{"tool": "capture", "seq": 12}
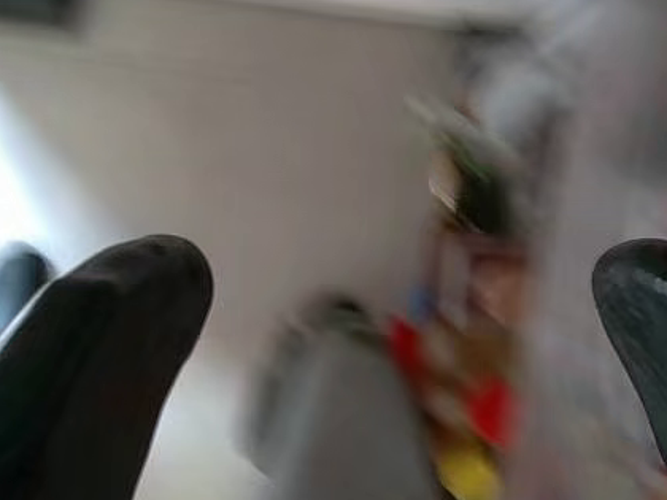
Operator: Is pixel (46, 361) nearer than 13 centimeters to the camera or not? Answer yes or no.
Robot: yes
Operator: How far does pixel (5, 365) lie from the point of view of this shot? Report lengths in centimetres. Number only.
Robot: 6.5
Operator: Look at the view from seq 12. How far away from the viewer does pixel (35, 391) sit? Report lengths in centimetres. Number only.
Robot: 6.3
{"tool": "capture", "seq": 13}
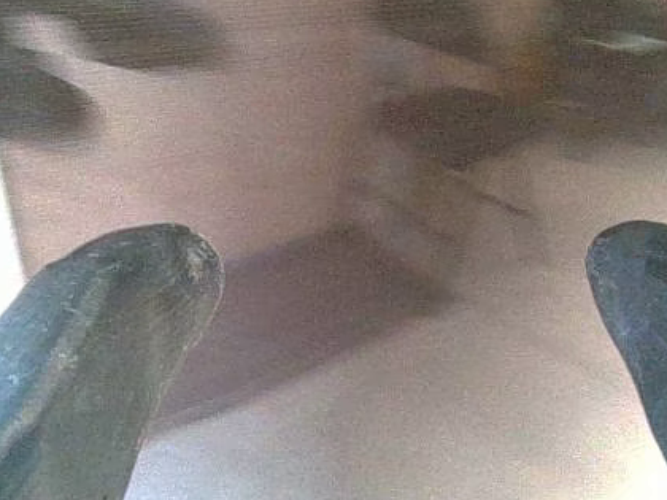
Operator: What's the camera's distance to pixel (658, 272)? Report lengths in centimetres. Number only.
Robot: 8.1
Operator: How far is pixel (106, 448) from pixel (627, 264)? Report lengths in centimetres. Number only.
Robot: 7.0
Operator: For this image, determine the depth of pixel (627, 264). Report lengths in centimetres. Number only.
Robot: 8.7
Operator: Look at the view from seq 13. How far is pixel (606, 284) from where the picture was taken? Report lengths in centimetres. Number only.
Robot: 9.3
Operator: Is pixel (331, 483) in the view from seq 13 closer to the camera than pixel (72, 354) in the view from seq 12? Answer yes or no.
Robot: no
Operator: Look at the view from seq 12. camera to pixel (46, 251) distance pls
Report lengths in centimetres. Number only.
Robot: 67.3
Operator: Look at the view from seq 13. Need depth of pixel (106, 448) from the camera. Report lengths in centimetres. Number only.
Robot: 7.1
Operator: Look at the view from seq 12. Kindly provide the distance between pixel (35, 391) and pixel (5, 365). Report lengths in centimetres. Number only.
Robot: 0.5
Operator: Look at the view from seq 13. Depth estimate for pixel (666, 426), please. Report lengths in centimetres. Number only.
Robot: 8.0
